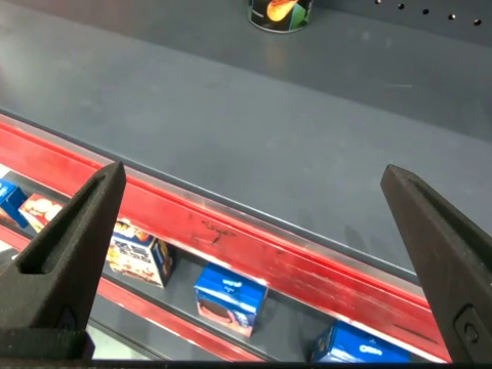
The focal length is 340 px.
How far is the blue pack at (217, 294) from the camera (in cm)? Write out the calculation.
Real size ≈ 9.2 cm
Edge pixels: (196, 285), (258, 312)
Size in pixels = sqrt((258 - 196)^2 + (312 - 285)^2) = 68 px
Depth = focal length * real size / size in pixels = 340 * 9.2 / 68 = 46.0 cm
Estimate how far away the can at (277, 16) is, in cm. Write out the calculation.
Real size ≈ 7.0 cm
Edge pixels: (249, 16), (309, 16)
Size in pixels = 309 - 249 = 60 px
Depth = focal length * real size / size in pixels = 340 * 7.0 / 60 = 39.7 cm
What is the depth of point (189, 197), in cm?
26.0
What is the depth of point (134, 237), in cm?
48.3
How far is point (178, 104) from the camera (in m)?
0.315
